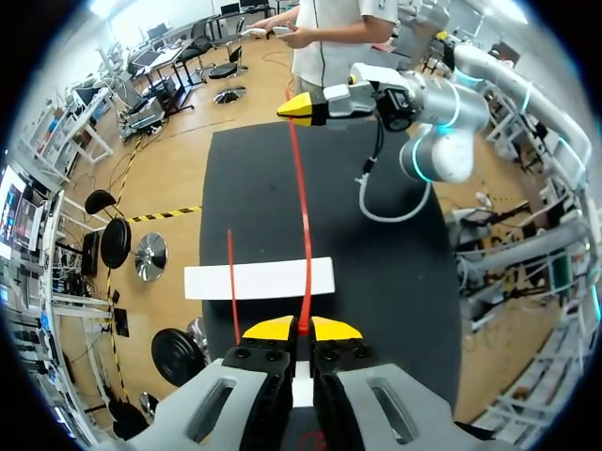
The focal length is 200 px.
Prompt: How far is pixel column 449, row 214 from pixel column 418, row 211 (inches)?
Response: The estimated distance from pixel column 418, row 211 to pixel column 449, row 214 is 33.2in.

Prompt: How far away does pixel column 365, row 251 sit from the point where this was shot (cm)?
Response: Pixel column 365, row 251 appears at a camera distance of 46.4cm.

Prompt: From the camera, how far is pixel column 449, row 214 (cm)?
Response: In camera coordinates, pixel column 449, row 214 has a depth of 106.5cm.

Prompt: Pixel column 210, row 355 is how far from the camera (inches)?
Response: Along the camera's viewing axis, pixel column 210, row 355 is 14.7in out.

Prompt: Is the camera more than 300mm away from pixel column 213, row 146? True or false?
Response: true

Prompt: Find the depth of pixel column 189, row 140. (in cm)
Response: From the lens, pixel column 189, row 140 is about 152.3cm away.

